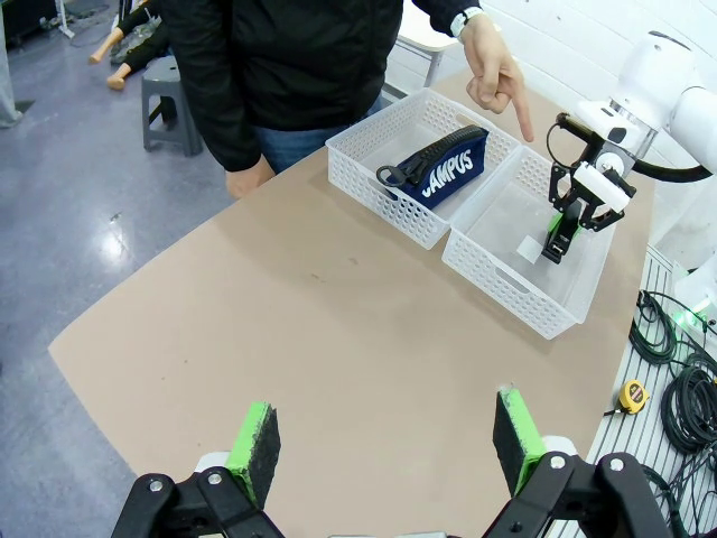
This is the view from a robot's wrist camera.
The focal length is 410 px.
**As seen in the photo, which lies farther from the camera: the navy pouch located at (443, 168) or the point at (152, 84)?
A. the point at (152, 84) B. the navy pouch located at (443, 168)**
A

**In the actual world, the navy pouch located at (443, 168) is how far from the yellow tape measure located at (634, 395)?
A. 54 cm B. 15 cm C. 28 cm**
A

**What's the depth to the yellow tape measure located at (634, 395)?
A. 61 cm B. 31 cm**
A

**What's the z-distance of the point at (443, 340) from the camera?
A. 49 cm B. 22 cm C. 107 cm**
A

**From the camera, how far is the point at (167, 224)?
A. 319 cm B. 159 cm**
B

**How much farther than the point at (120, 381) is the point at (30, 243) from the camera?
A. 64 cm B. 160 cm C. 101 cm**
C

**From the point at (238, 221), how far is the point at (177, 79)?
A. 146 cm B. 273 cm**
A

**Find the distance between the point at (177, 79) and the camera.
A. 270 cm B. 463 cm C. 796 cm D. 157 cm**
D

